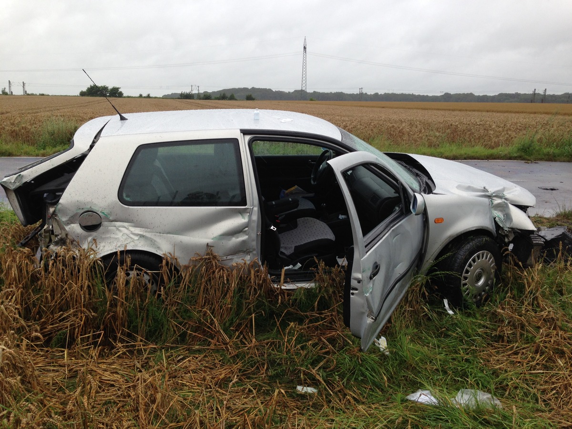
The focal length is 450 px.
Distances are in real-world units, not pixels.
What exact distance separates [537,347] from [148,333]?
2867 mm

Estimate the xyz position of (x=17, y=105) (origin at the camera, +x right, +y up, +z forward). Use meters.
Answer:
(-26.47, 10.78, 44.53)

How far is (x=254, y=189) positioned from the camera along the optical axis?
3.38 meters

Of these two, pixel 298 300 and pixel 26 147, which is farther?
pixel 26 147

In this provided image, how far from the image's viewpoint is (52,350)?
10.3ft

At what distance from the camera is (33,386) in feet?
8.17

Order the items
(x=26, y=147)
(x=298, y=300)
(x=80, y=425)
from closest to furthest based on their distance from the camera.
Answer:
(x=80, y=425), (x=298, y=300), (x=26, y=147)

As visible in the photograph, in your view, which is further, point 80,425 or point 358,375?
point 358,375

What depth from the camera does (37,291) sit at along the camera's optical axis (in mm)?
3471

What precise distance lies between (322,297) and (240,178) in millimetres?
1140

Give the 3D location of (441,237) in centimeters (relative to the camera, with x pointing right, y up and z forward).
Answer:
(128, -19, 374)

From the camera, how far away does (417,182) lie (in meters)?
4.03

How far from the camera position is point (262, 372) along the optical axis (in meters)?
3.04

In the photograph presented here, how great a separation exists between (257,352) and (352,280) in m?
1.00

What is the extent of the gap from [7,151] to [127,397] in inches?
473

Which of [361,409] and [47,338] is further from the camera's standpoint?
[47,338]

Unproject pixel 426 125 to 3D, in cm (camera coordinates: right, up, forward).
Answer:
(599, 379, 1928)

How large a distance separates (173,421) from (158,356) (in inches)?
28.6

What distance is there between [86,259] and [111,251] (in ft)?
0.61

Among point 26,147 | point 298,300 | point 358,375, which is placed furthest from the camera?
point 26,147

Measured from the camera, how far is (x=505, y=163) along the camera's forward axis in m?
11.9

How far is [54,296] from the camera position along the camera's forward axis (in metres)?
3.35

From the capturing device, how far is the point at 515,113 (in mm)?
50406
